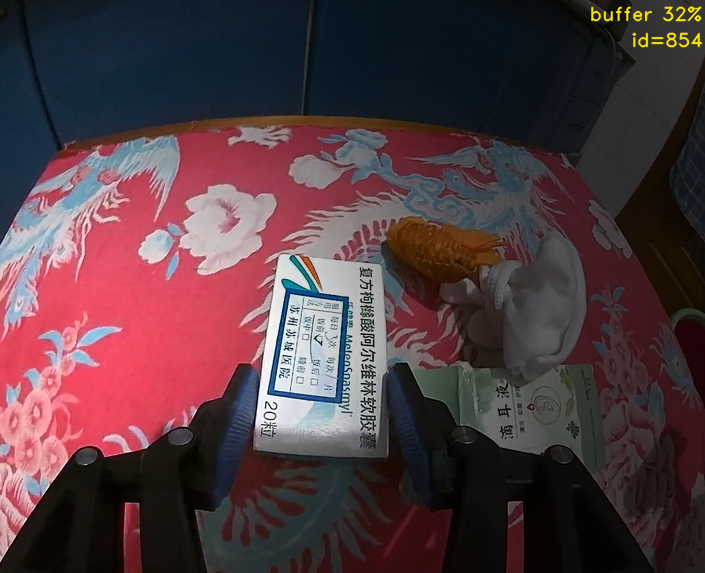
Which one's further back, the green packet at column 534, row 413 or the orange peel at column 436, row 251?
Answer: orange peel
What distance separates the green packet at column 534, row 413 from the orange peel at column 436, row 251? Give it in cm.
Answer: 8.5
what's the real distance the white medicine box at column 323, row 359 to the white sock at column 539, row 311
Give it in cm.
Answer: 8.0
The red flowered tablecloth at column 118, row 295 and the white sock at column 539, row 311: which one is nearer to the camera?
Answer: white sock
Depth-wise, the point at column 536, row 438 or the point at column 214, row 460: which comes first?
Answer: point at column 214, row 460
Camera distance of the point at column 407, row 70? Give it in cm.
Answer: 49.1
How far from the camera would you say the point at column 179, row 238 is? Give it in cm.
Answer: 17.3
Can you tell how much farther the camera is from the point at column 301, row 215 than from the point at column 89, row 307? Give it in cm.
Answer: 5.8
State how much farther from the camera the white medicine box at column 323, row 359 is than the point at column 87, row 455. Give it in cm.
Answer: 6.0
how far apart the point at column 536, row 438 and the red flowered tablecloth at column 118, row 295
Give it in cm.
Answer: 21.2
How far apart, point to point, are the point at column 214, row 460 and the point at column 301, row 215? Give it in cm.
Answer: 15.4
